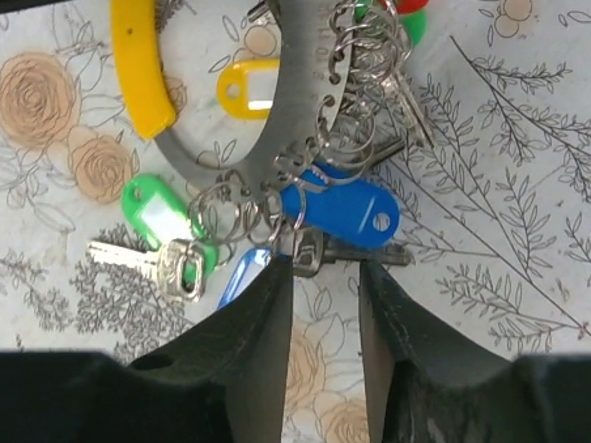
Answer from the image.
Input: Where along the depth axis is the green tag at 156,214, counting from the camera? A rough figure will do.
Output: Estimated at 206 millimetres.
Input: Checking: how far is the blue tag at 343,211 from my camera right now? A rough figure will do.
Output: It's roughly 182 millimetres from the lens.
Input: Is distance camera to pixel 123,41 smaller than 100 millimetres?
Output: No.
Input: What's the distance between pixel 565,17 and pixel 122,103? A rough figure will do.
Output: Somewhere around 169 millimetres.
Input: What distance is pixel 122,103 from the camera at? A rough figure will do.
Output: Somewhere near 206 millimetres.
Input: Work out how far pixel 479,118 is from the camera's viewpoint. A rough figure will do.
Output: The depth is 180 millimetres.
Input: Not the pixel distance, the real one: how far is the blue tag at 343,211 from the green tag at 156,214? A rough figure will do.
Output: Straight line: 76 millimetres.
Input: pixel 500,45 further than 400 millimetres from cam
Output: No.
